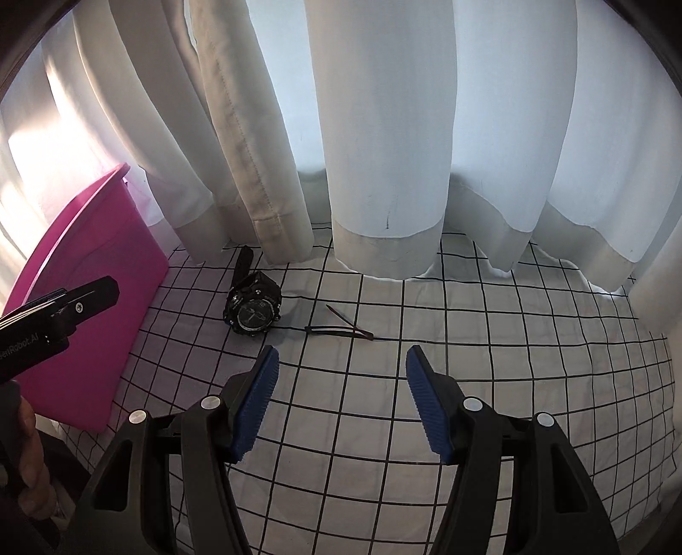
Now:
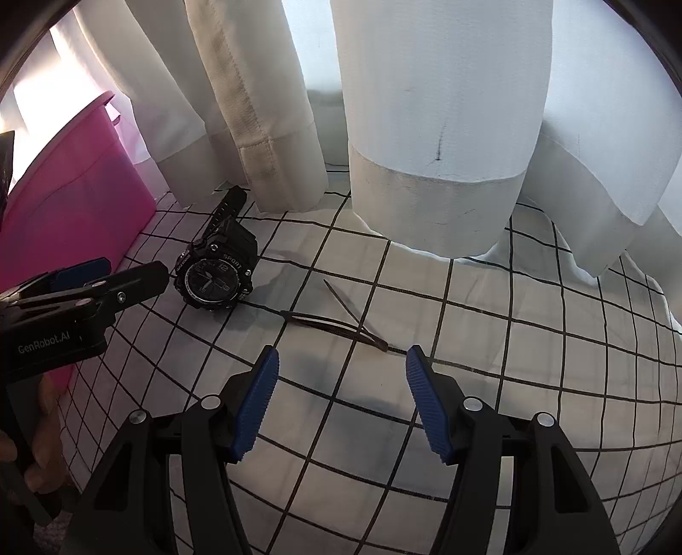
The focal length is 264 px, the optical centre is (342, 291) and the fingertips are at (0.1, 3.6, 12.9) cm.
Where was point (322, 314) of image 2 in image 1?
[330, 324]
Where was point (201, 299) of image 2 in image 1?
[248, 328]
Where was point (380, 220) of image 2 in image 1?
[356, 264]
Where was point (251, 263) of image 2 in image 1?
[279, 300]
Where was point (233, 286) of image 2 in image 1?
[269, 316]
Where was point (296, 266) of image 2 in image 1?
[305, 299]
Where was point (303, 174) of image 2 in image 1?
[300, 236]
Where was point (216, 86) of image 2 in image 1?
[237, 177]
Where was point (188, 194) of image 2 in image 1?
[201, 252]
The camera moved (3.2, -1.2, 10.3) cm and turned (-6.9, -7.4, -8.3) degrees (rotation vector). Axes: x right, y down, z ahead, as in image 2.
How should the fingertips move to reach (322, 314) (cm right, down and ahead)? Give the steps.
In image 1: (330, 324)
Lens distortion: small
Without the rotation = (330, 324) rotated by (6.9, 7.4, 8.3) degrees = (362, 293)
Shift in x = 362 - 322 = 40 px
Pixels from centre = 362 - 342 = 20 px
Depth = (focal length × move right - pixels from centre × move ahead) / shift = (264 × 3.2 - 20 × 10.3) / 40 = (844.8 - 206) / 40 = 638.8 / 40 = 16.0 cm
Right of the camera = (x - centre x) × depth / focal length = (322 - 342) × 16.0 / 264 = -1.2 cm
Down from the camera = (y - centre y) × depth / focal length = (314 - 291) × 16.0 / 264 = 1.4 cm
Offset = (right, down, depth) - fingertips = (-1.2, 1.4, 16.0) - (0.1, 3.6, 12.9) = (-1.3, -2.2, 3.1) cm
Is that point where the fingertips would close? no
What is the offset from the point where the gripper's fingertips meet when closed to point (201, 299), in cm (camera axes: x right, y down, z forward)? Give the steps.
In image 1: (248, 328)
Lens distortion: too large to triangulate
Depth ≈ 16.3 cm
Right of the camera ≈ -9.8 cm
Down from the camera ≈ 0.5 cm
Offset = (right, down, depth) - fingertips = (-9.8, 0.5, 16.3) - (0.1, 3.6, 12.9) = (-9.9, -3.1, 3.4) cm
Is that point where the fingertips would close? no
